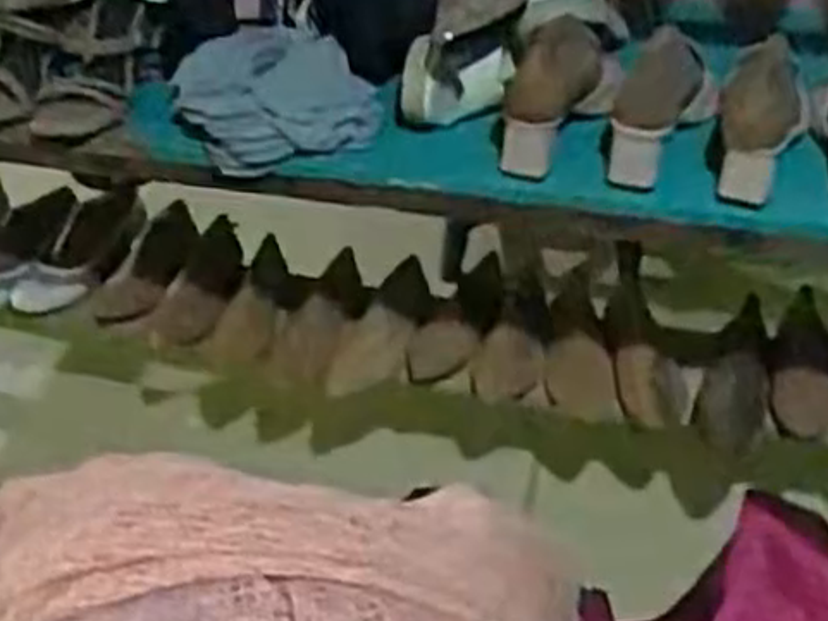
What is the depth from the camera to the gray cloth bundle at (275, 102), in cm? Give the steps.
Opposite edges: (173, 105), (382, 105)
Actual size across the line of sight ≈ 21.0 cm
Apparent size = 382 − 173 = 209 px
Focal length ≈ 1240 px
Distance from the camera = focal length × actual size ÷ apparent size = 1240 × 21.0 ÷ 209 = 124.6 cm
